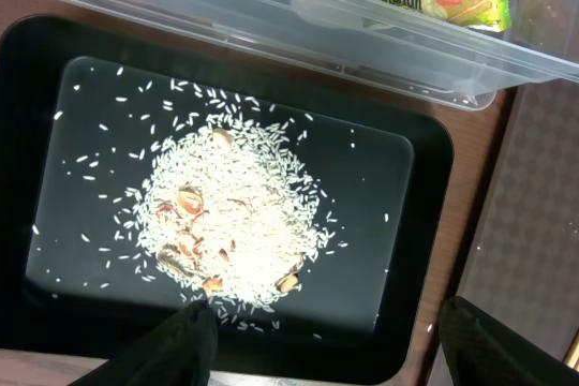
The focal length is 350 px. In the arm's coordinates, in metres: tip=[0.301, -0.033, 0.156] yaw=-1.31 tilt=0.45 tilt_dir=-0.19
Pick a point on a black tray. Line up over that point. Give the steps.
Black tray: pixel (75, 325)
Where the gripper would land: (277, 228)
Gap right in the image: about -0.133 m
Gap up in the image: about -0.062 m
Image right, in the arm's axes = (cos(yaw), sin(yaw)) = (cos(-1.31), sin(-1.31)) = (0.258, -0.966)
Image up, in the arm's axes = (-sin(yaw), cos(yaw)) = (0.966, 0.258)
Move = gap right * image right + gap up * image up = -0.133 * (0.258, -0.966) + (-0.062) * (0.966, 0.258) = (-0.094, 0.112) m
New position = tip + move = (0.301, -0.033) + (-0.094, 0.112) = (0.207, 0.079) m
Distance to move = sqrt((-0.094)^2 + 0.112^2) = 0.146 m
Lined up to begin with (within 0.02 m)? 0.146 >= 0.02, so no
